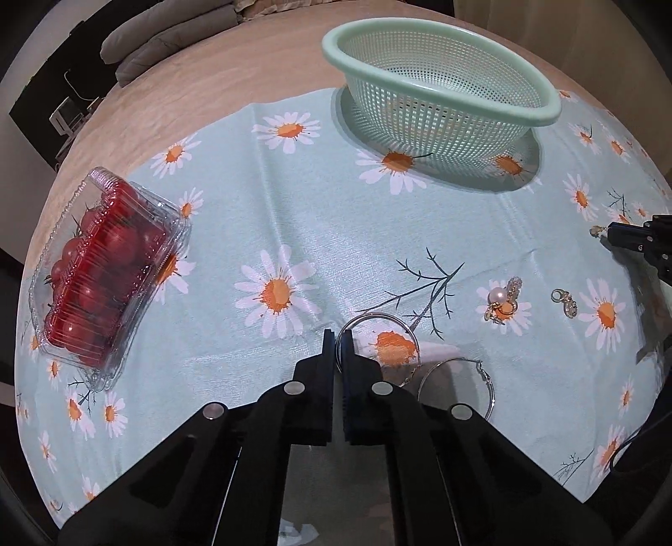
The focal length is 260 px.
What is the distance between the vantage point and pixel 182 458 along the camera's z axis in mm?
49

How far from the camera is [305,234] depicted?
160mm

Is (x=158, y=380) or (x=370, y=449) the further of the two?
(x=158, y=380)

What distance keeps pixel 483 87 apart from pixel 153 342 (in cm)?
40.1

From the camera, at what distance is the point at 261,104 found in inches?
8.53

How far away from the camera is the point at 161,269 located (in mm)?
166

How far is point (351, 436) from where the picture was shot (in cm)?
6.7

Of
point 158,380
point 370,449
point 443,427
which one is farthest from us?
point 158,380

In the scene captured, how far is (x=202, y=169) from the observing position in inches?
7.73

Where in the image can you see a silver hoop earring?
(377,331)

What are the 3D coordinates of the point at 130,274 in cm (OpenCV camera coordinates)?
(-15.0, 0.1, 14.7)

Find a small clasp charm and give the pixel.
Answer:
[565, 300]

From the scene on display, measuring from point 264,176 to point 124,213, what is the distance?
0.359 feet

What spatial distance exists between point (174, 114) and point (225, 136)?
175 mm

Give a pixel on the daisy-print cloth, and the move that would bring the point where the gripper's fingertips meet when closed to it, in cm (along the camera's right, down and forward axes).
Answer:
[294, 201], offset (-2.8, -8.3, 4.0)

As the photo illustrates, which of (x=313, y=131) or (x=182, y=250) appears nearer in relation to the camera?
(x=182, y=250)

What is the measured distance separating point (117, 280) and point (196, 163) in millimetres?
128

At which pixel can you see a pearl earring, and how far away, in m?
[502,300], 0.135 m

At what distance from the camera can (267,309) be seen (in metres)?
0.14

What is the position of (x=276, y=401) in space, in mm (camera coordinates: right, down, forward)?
(-19, 40, 73)

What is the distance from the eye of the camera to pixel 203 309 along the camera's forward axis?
0.495 feet
